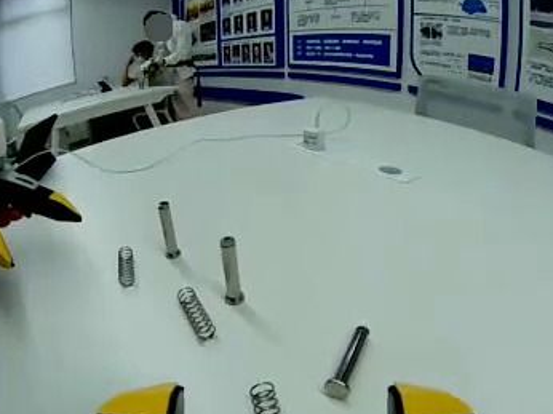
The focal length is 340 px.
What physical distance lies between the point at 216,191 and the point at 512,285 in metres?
0.393

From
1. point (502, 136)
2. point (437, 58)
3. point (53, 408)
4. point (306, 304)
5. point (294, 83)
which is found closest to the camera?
point (53, 408)

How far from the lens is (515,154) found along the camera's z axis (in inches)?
26.99

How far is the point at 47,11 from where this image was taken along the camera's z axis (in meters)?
3.147

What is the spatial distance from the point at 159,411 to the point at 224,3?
414.7cm

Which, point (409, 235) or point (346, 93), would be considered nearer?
point (409, 235)

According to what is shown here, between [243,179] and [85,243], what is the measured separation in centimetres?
25.2

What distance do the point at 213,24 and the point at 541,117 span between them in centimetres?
361.1

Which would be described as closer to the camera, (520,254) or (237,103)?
(520,254)

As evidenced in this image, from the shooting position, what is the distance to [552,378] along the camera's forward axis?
164 mm

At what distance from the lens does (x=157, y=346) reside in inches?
8.86

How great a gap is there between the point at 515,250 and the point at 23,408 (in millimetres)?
498

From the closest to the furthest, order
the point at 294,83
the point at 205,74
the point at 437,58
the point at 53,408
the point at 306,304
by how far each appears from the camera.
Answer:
the point at 53,408 < the point at 306,304 < the point at 437,58 < the point at 294,83 < the point at 205,74

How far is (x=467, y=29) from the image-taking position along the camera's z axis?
5.492 ft

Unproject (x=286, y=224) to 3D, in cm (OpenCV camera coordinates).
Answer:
(1.2, 2.0, 38.7)

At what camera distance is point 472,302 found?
0.251m

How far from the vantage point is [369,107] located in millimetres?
1131

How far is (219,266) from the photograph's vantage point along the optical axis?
0.316 m

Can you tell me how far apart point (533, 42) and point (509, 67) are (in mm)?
246

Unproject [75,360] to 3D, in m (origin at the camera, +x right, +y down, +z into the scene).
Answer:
(-0.155, 0.114, 0.205)

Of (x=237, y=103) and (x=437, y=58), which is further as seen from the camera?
(x=237, y=103)

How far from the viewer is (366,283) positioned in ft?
0.935

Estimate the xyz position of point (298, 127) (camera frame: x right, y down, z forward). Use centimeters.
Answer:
(5.4, -20.3, 83.7)
